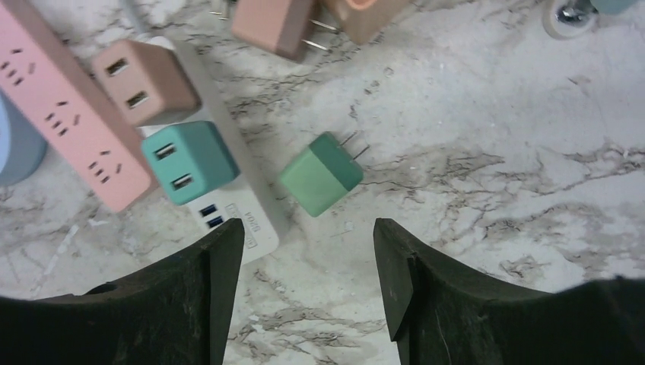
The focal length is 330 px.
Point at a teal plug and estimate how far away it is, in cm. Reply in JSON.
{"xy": [189, 161], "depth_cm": 17.1}
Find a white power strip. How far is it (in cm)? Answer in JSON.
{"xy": [255, 220], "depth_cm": 22.5}
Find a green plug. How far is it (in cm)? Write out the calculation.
Position in the image: (322, 173)
Edges: (295, 198), (347, 152)
Size in pixels = √((347 - 295)² + (198 - 152)²) = 69 px
True size ≈ 4.6 cm
Depth = focal length · true size / size in pixels = 330 · 4.6 / 69 = 22.0 cm
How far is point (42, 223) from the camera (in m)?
0.278
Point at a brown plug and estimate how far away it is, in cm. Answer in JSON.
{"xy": [144, 82], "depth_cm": 16.4}
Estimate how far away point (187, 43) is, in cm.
22.5
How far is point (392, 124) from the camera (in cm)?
23.1
